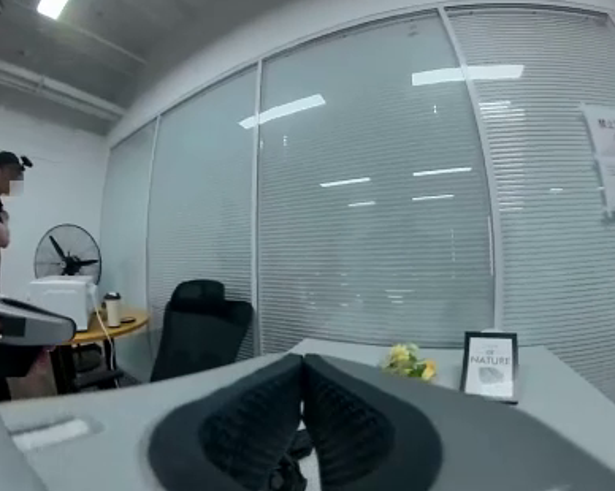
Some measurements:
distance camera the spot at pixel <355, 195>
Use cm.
Around 104.4 cm
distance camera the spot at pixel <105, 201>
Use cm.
Around 220.3 cm
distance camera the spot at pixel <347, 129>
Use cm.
Around 107.3 cm
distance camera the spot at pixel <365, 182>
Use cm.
Around 102.7 cm
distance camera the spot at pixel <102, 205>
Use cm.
Around 224.3 cm
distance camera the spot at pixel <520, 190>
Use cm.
Around 75.0 cm
